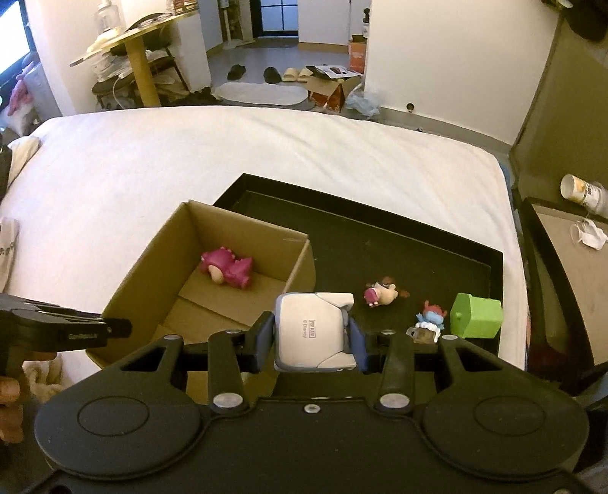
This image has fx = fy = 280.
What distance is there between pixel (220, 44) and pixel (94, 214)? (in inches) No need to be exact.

115

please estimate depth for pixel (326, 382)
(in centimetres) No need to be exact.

28

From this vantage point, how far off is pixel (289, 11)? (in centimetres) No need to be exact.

222

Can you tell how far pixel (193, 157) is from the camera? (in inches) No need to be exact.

20

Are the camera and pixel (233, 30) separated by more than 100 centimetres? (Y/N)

Y.

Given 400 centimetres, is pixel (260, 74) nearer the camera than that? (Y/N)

Y.

